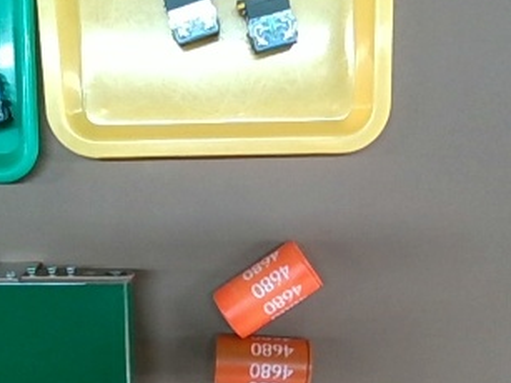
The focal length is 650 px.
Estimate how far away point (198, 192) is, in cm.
53.3
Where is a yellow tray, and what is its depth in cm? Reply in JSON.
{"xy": [128, 94], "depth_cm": 51.5}
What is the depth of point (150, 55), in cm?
51.0
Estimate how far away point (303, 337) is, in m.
0.562
